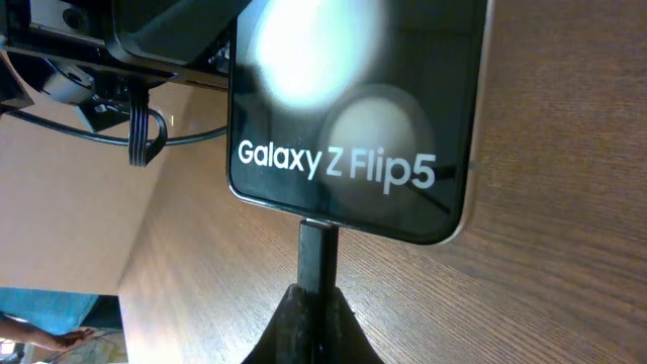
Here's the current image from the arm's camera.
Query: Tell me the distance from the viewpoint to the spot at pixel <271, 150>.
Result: 9.3 centimetres.
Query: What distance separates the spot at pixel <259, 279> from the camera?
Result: 31.4 centimetres.
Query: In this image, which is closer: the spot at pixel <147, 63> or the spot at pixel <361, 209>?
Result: The spot at pixel <361, 209>.
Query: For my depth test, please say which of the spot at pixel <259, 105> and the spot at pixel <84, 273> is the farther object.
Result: The spot at pixel <84, 273>.
